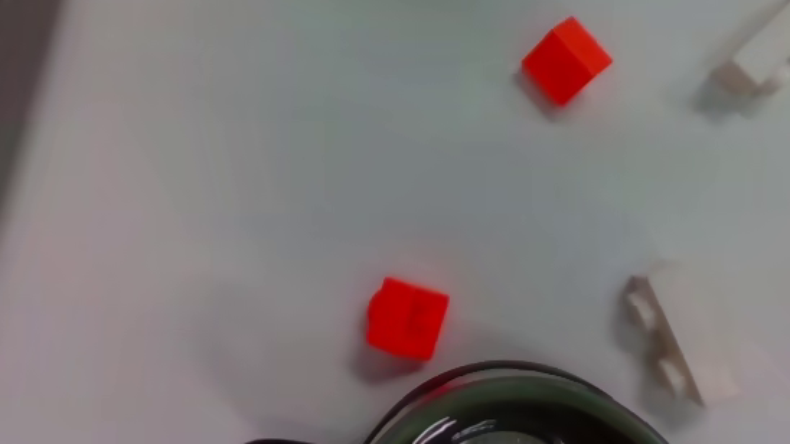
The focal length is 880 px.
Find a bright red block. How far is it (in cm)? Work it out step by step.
Location: (568, 58)
Opposite edges: (538, 85), (592, 37)
Span in pixels = √((592 − 538)² + (85 − 37)²) = 72 px
True span ≈ 1.8 cm
Distance from the camera = focal length × true span ÷ span in pixels = 880 × 1.8 ÷ 72 = 22.0 cm
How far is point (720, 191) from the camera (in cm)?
22.1
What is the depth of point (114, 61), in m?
0.223
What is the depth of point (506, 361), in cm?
21.3
